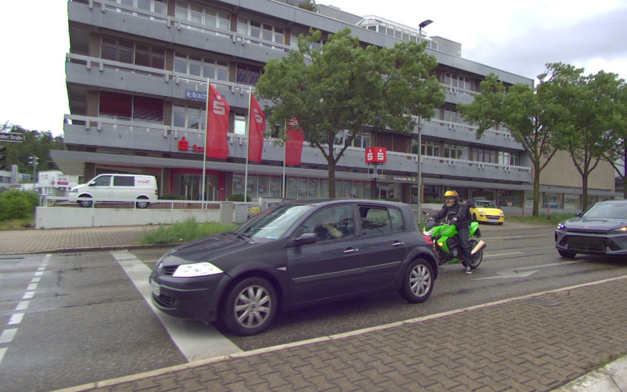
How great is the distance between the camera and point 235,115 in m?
31.5

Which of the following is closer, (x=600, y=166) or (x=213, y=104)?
(x=213, y=104)

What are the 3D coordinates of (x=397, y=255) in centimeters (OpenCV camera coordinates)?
(114, 79, 534)

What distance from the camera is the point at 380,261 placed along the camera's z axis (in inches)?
203

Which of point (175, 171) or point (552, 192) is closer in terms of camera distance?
point (175, 171)

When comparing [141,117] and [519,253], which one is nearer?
[519,253]

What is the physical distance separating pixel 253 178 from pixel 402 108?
17.7 metres

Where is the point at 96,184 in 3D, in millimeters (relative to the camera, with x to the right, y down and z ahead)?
(-12308, -643, 21246)

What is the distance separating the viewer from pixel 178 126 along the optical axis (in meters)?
27.8

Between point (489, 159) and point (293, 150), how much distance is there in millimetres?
34012

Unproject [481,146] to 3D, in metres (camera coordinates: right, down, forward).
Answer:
(20.57, -5.78, 48.28)

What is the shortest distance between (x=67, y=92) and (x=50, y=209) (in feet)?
49.8

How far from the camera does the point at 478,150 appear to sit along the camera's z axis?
47812 millimetres

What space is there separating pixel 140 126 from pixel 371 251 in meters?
26.9

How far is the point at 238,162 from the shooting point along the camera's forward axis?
29633mm

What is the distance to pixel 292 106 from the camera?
1624 centimetres

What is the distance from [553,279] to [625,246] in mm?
3512

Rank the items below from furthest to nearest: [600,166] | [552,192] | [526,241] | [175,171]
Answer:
1. [600,166]
2. [552,192]
3. [175,171]
4. [526,241]

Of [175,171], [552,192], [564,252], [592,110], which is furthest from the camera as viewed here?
[552,192]

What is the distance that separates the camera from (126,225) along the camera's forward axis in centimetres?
1649

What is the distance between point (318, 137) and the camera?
1645 cm

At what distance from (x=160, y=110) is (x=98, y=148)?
16.9 ft

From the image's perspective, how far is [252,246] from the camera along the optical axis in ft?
13.8
